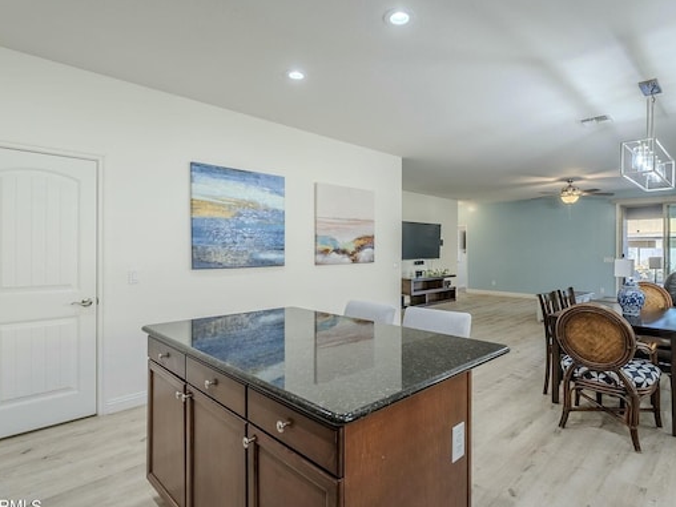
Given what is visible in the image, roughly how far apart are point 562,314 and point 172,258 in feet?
10.1

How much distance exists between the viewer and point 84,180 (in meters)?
3.13

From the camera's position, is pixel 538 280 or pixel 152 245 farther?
pixel 538 280

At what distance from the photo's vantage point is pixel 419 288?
8314 mm

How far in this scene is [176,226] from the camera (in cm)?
355

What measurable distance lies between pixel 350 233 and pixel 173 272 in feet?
6.92

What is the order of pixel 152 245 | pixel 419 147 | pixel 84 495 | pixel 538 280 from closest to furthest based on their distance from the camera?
pixel 84 495, pixel 152 245, pixel 419 147, pixel 538 280

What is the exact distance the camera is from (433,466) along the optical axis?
1335mm

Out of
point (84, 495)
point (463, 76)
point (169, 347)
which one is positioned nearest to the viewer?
point (169, 347)

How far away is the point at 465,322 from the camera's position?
6.46ft

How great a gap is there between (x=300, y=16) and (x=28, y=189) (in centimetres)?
219

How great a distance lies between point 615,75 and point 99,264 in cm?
406

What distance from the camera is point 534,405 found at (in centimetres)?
315

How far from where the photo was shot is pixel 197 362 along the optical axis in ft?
5.43

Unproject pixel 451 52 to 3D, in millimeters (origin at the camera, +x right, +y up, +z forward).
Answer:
(748, 1315, 2552)

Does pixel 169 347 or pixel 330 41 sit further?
pixel 330 41

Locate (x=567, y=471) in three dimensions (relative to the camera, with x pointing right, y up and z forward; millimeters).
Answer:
(1326, -1257, 2227)

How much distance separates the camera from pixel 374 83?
10.1 feet

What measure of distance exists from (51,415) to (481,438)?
301 cm

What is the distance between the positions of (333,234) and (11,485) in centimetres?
327

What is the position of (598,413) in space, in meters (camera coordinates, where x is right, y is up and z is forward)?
(2.03, -1.24, 2.99)

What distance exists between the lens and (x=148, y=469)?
209 cm

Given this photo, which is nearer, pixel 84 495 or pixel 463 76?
pixel 84 495
